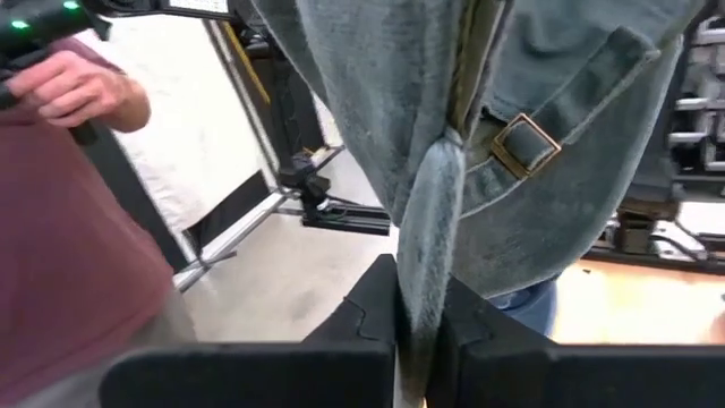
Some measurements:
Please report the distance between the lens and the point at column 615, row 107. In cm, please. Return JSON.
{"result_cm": 15.4}
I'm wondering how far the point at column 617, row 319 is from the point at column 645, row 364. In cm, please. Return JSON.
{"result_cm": 58.8}
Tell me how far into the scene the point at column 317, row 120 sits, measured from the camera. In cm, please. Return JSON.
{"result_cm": 370.6}
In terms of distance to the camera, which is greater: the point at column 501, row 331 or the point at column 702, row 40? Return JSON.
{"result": "point at column 702, row 40"}
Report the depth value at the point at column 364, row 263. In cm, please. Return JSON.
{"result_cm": 209.7}
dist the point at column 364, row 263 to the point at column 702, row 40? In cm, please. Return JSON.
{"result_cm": 196.9}
